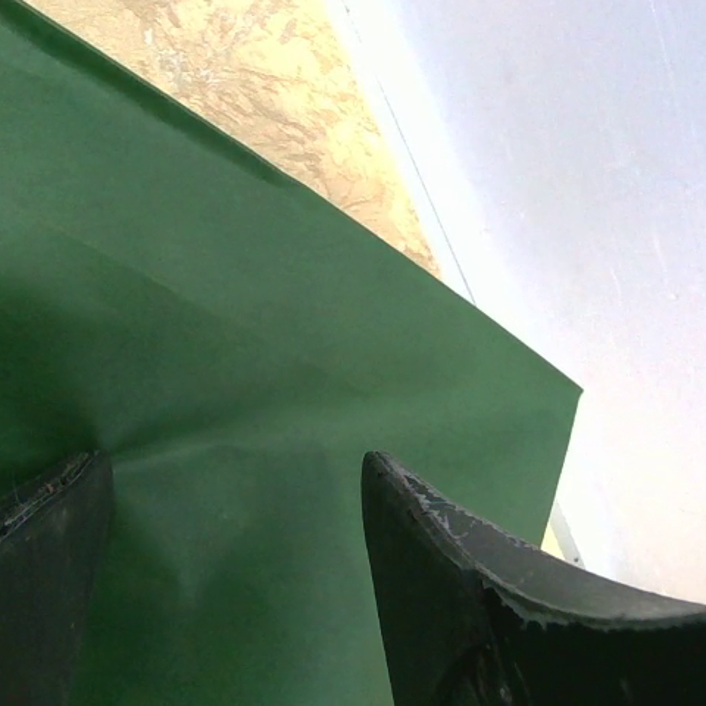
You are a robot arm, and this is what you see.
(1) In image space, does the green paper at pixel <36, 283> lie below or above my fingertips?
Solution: Above.
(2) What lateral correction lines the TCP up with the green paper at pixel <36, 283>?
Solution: Left: 43 mm.
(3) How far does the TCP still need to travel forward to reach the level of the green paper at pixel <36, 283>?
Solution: Approximately 24 mm.
